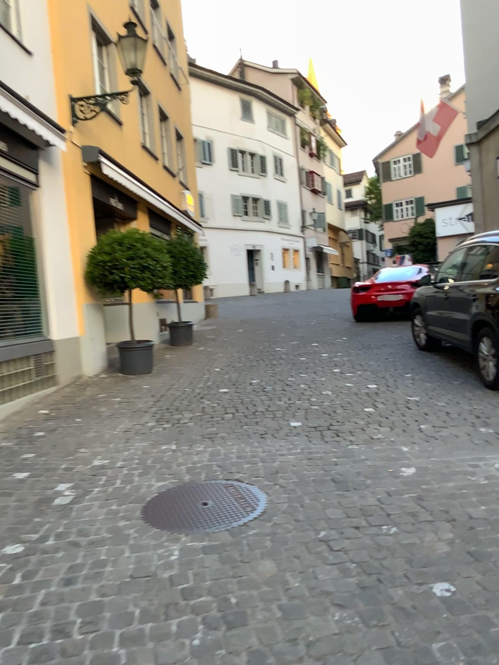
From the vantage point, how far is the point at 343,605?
217 cm

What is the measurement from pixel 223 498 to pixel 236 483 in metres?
0.25

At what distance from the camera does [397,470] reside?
3.60 meters

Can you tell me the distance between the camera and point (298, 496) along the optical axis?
3.25 meters

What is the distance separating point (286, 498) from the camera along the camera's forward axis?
10.6 ft

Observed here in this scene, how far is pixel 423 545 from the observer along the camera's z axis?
2623 millimetres

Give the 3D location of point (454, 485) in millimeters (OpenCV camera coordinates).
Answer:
(1253, 975, 3332)

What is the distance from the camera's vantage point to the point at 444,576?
2.35 m

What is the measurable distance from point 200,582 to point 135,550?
47cm

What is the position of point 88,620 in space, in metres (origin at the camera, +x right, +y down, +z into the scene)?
(-0.63, 1.17, 2.16)

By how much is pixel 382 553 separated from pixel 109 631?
1.25 metres

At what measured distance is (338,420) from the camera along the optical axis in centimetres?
478

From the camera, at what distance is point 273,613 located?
214cm

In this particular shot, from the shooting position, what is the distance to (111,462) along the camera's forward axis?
13.3ft

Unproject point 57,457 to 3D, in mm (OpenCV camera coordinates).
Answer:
(-1474, 1018, 4234)
